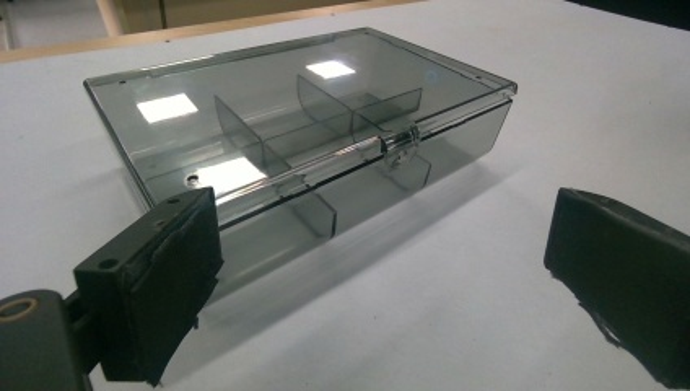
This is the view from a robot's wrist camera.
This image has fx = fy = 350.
> The spot at <555, 41> or the spot at <518, 127>, farther from camera? Return JSON.
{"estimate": "spot at <555, 41>"}
> In this picture, how far from the camera is the spot at <134, 276>? Use millimetres. Return JSON.
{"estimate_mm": 57}
> Let me know whether the spot at <256, 233> is farther from the camera than 250 millimetres. Return JSON.
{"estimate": false}
> How far is the spot at <583, 267> from where the picture was taken? Use millimetres. Return JSON.
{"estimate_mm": 80}
> The spot at <352, 359> and the spot at <96, 69>: how much farther off is the second one? Use millimetres. Return JSON.
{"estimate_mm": 167}
> Distance between the spot at <134, 276> and the spot at <518, 127> please
Use millimetres. Return JSON.
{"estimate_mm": 261}
